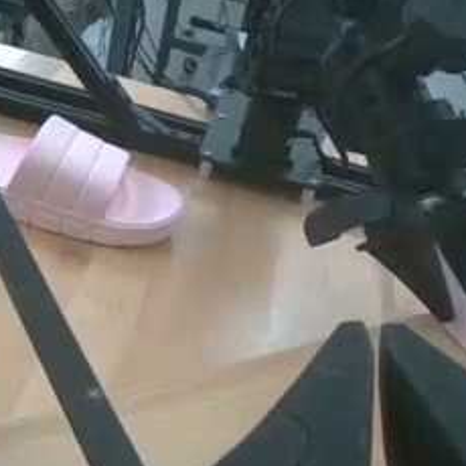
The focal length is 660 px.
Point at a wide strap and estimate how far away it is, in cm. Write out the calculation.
Location: (71, 169)
Edge pixels: (26, 153), (113, 198)
Span in the image = sqrt((113 - 26)^2 + (198 - 153)^2) = 98 px
Physical span ≈ 7.1 cm
Depth = focal length * physical span / span in the image = 660 * 7.1 / 98 = 47.8 cm
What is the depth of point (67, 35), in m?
0.586
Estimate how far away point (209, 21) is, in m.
3.196
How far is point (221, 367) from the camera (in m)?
0.426
